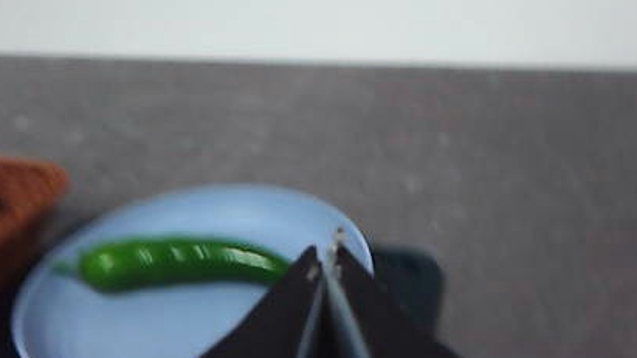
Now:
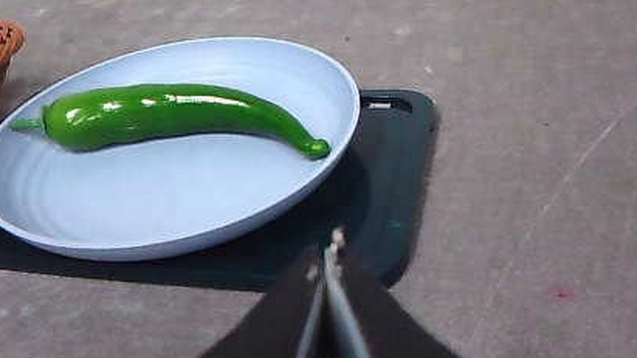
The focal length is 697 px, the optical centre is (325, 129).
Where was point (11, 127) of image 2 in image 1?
[49, 271]
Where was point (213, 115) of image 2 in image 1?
[233, 266]
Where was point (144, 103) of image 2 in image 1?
[173, 252]
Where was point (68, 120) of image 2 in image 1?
[104, 267]
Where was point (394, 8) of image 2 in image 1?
[406, 159]
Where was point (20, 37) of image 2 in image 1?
[64, 181]
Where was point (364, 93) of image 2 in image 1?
[377, 250]
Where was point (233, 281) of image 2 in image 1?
out of view
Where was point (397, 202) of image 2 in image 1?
out of view
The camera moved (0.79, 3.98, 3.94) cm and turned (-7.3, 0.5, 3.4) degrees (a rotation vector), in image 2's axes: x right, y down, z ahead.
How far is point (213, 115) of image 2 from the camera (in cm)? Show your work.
Same point in image 1: (233, 266)
Lens distortion: small
Corrected for the turn = (233, 266) rotated by (7.3, -0.5, -3.4) degrees = (234, 181)
Disparity in y = 181 − 115 = 66 px
Pixels from centre = 181 − 129 = 52 px
Depth = (focal length × move down − pixels from centre × move ahead) / disparity = (697 × 3.98 − 52 × 3.94) / 66 = (2774.06 − 204.88) / 66 = 2569.18 / 66 = 38.9 cm
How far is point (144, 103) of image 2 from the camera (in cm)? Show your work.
Same point in image 1: (173, 252)
Lens distortion: small
Corrected for the turn = (173, 252) rotated by (7.3, -0.5, -3.4) degrees = (174, 171)
Disparity in y = 171 − 103 = 68 px
Pixels from centre = 171 − 129 = 42 px
Depth = (focal length × move down − pixels from centre × move ahead) / disparity = (697 × 3.98 − 42 × 3.94) / 68 = (2774.06 − 165.48) / 68 = 2608.58 / 68 = 38.4 cm
